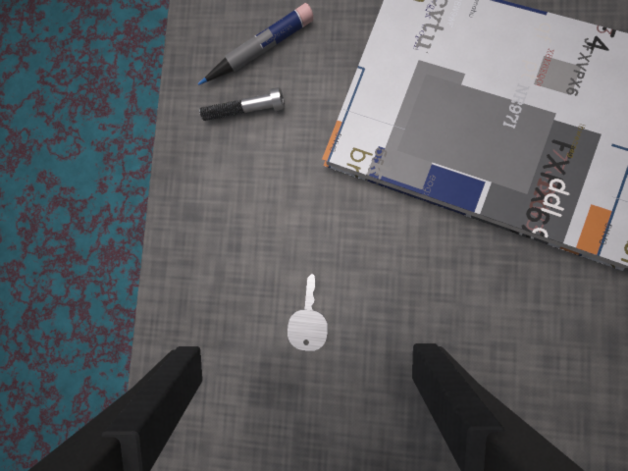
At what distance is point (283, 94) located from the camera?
237 millimetres

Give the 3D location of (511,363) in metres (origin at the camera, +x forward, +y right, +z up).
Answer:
(0.207, 0.132, -0.085)

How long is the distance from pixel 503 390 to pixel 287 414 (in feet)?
0.484

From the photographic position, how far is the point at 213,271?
0.759 feet

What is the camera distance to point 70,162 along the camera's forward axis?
51.04 inches

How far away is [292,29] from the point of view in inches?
9.16

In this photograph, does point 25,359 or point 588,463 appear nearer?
point 588,463

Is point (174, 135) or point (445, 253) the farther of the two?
point (174, 135)

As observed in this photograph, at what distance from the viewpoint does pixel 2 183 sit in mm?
1319

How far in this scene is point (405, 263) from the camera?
21.9cm

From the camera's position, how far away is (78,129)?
1305mm

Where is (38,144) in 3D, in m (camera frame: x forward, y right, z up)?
(1.317, -1.168, 0.385)

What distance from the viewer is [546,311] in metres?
0.208

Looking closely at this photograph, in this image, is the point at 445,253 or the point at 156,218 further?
the point at 156,218

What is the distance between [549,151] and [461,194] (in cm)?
6.2

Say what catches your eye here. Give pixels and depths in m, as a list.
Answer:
- key (307, 324): 0.218 m
- marker (262, 42): 0.230 m
- bolt (244, 105): 0.227 m
- book (496, 120): 0.205 m

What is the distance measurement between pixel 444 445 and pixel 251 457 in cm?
13.3

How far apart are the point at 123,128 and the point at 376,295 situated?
4.724 feet
